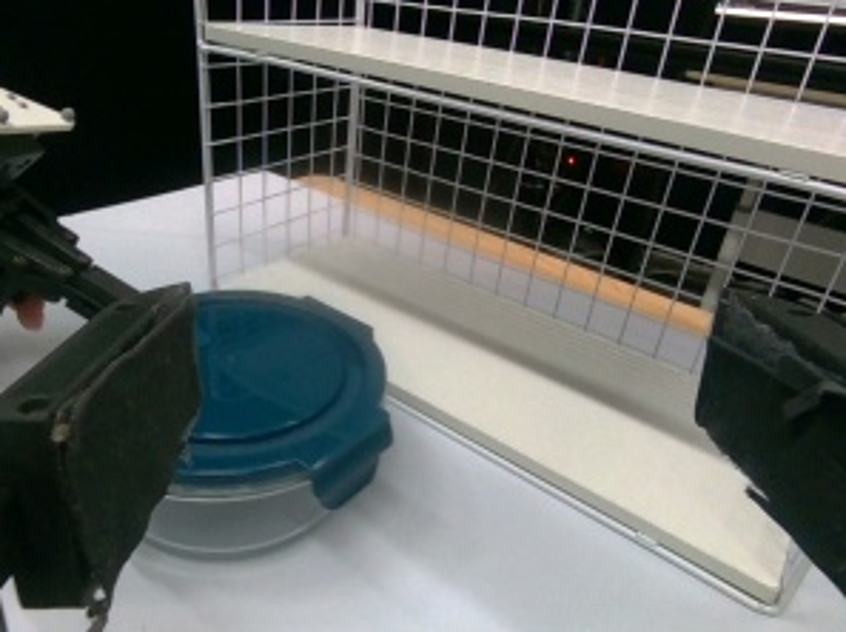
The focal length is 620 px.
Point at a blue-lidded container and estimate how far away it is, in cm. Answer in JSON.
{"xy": [289, 439], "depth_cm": 26.0}
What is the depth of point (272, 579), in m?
0.270
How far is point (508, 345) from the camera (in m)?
0.434
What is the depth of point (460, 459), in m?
0.349
